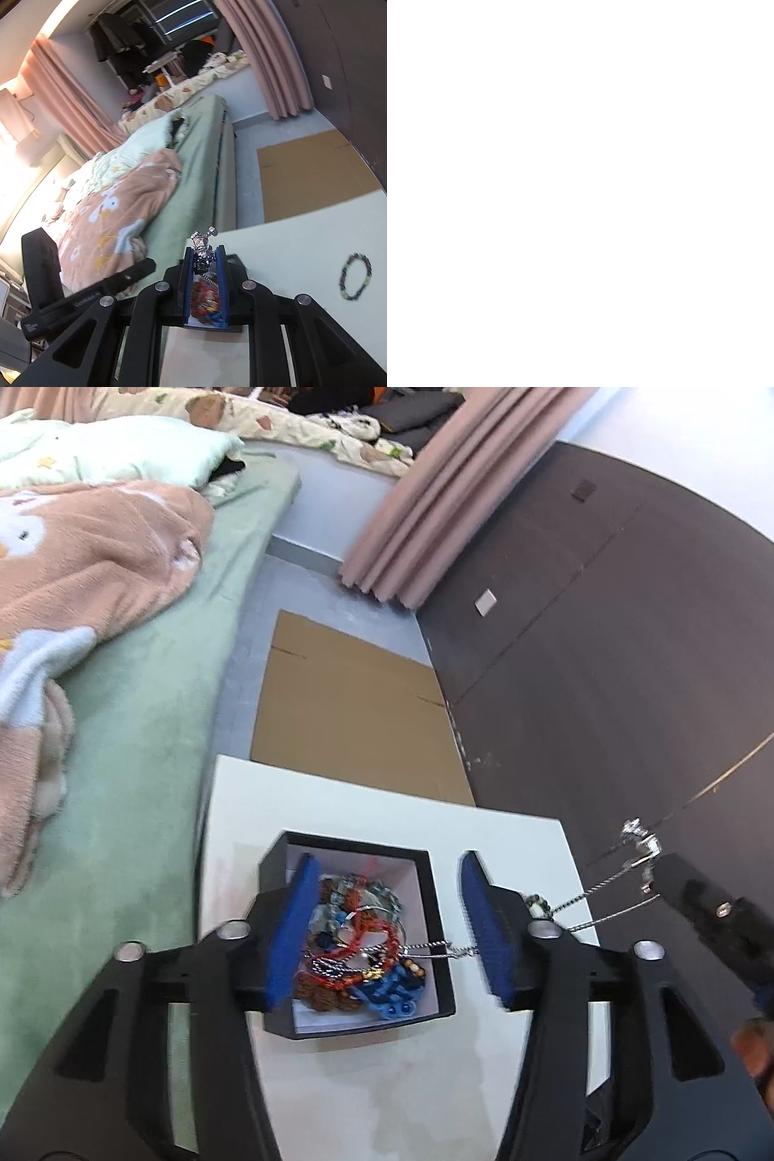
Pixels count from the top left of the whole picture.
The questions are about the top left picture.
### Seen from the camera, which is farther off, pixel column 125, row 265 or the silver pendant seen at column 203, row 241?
pixel column 125, row 265

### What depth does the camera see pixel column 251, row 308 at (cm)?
6.2 cm

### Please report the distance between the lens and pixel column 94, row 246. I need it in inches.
17.8 in

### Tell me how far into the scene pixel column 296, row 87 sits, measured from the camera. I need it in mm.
1174 mm

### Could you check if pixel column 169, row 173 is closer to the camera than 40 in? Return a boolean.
true

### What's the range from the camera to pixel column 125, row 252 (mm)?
423 mm

